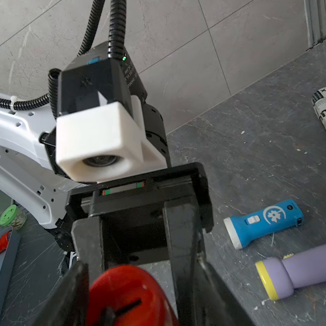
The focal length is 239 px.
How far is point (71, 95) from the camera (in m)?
0.10
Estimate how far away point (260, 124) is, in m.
0.57
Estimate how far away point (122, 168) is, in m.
0.10
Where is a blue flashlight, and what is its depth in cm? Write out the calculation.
Location: (263, 222)
Edges: (229, 235), (301, 210)
Apparent size = √((301 − 229)² + (235 − 210)²) = 76 px
Actual size ≈ 11.5 cm
Depth = focal length × actual size / apparent size = 239 × 11.5 / 76 = 36.2 cm
